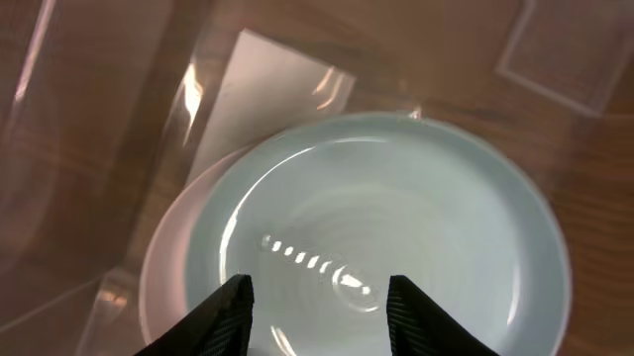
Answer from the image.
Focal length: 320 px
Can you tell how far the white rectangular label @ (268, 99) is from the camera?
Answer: Approximately 195 mm.
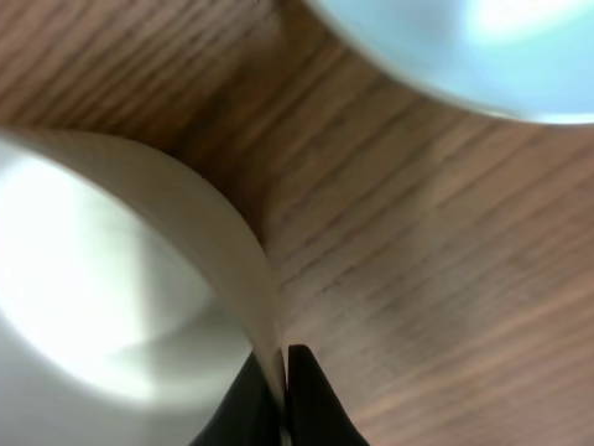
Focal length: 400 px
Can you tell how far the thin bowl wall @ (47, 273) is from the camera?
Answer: Approximately 127 mm.
